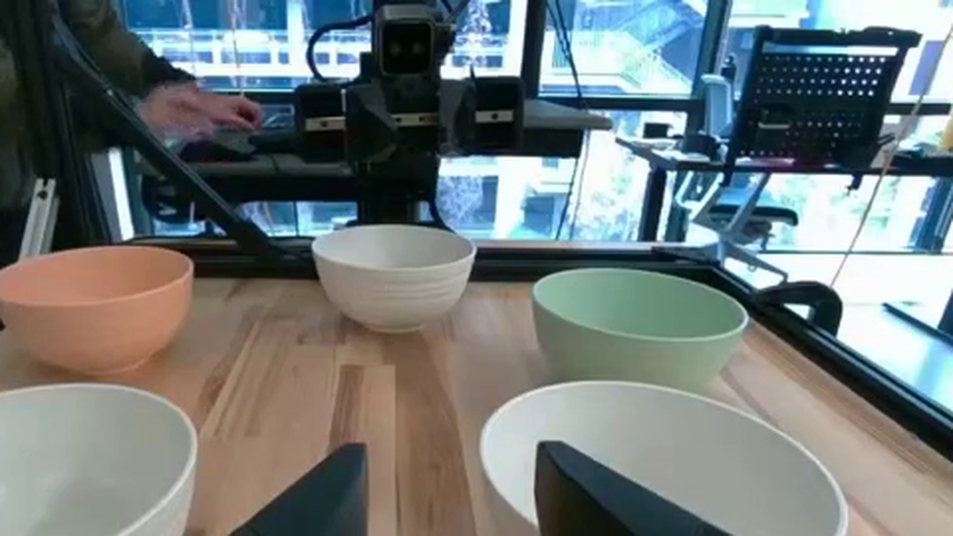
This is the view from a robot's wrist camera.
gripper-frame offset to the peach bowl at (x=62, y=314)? left: 0.246 m / down: 0.074 m / forward: 0.335 m
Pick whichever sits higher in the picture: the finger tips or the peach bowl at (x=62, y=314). the peach bowl at (x=62, y=314)
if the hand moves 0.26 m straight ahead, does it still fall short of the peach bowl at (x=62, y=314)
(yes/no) yes
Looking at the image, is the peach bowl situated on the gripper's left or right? left
